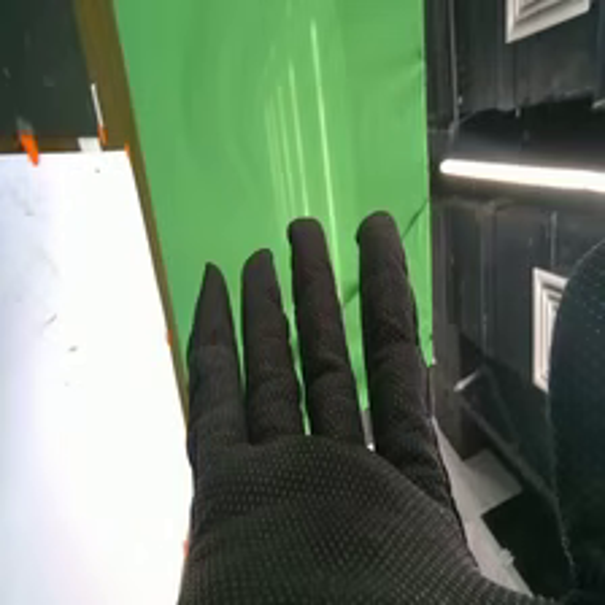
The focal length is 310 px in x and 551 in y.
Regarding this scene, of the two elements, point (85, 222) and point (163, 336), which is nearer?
point (85, 222)

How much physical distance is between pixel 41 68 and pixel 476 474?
3.47 m

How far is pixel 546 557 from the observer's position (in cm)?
234.1

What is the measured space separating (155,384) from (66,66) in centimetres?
20.4

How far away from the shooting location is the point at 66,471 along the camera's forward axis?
20.5 cm

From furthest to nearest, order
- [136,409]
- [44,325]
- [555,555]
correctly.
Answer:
1. [555,555]
2. [136,409]
3. [44,325]

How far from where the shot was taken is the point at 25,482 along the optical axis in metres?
0.17

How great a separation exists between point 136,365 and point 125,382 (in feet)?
0.09

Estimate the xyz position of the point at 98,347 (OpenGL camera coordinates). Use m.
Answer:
(-0.179, -0.023, -0.262)

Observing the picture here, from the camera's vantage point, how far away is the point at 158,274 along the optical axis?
43.3 centimetres

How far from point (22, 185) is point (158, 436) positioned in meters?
0.20

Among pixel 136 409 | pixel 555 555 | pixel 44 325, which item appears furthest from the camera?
pixel 555 555

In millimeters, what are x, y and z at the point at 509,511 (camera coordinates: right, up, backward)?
(1779, -1040, -2641)

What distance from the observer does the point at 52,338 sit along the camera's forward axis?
209mm

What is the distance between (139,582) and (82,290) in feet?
0.50

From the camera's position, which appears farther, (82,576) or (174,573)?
(174,573)

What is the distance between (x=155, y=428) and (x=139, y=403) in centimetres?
3.6

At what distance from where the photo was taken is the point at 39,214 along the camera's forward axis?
21.4cm

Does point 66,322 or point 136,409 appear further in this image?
point 136,409

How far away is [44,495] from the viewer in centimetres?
18.6

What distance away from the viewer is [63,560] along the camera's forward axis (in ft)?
0.63

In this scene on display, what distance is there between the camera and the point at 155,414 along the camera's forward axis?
0.35 metres

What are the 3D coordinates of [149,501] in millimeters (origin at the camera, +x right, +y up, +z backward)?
(-160, -116, -312)
